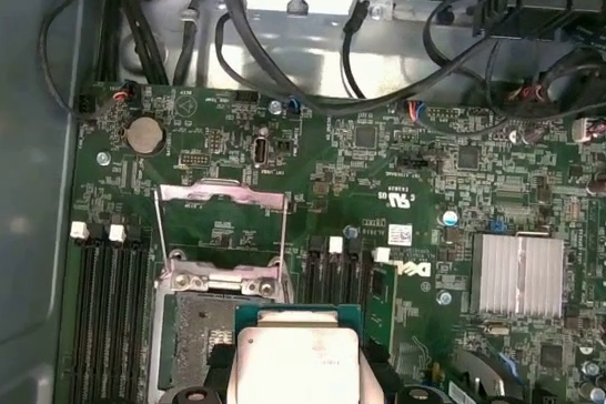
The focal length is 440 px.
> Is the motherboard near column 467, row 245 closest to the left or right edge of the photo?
Right
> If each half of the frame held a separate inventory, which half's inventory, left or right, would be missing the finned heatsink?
Left
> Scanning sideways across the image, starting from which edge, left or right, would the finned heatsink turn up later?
Left
